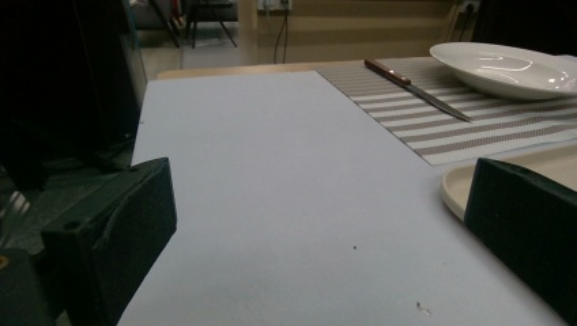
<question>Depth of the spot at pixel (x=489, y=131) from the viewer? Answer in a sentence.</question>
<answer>From where the picture was taken, the spot at pixel (x=489, y=131) is about 317mm away.</answer>
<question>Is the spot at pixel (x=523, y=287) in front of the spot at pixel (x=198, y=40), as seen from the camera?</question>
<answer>yes</answer>
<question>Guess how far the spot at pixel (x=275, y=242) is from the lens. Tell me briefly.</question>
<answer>The spot at pixel (x=275, y=242) sits 185mm from the camera.</answer>
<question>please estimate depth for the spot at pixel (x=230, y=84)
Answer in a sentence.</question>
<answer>From the look of it, the spot at pixel (x=230, y=84) is 389mm from the camera.</answer>
